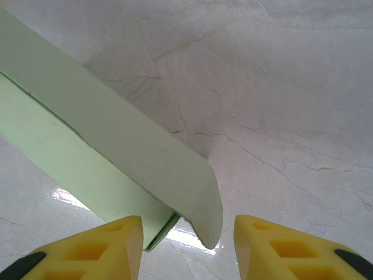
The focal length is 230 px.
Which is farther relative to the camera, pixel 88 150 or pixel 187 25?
pixel 187 25

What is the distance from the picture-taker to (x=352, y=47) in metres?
0.20

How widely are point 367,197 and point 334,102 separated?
0.09 metres

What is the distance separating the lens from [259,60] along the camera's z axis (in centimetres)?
20.8

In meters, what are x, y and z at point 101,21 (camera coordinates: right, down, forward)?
(-0.080, -0.115, 0.220)

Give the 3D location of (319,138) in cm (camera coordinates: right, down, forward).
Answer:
(12.3, -0.2, 20.6)

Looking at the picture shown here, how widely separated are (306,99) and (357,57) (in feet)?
0.18

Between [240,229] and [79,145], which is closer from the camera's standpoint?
[240,229]

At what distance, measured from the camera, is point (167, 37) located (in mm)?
215

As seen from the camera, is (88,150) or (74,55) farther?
(74,55)

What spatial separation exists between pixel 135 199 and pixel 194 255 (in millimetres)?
137

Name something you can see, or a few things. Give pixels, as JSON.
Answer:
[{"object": "paper box", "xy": [117, 146]}]

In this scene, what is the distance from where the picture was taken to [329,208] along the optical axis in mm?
208

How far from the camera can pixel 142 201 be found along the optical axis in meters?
0.12

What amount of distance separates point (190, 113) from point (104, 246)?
0.527 feet

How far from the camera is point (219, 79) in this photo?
0.21m

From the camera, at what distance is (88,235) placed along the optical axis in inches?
2.88

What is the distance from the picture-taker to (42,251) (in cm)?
6.5
